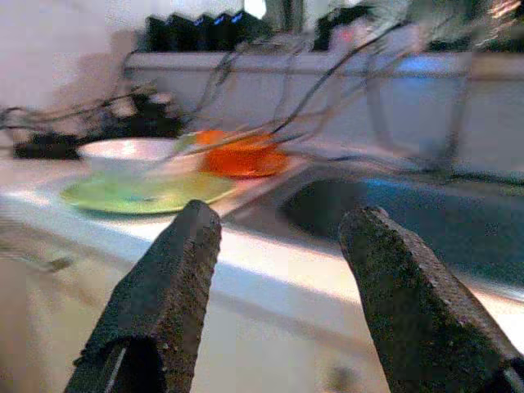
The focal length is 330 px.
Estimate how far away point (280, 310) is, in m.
0.27
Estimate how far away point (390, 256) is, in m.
0.08
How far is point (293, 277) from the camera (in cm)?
27.7
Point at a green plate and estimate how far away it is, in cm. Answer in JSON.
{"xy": [144, 200], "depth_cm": 39.8}
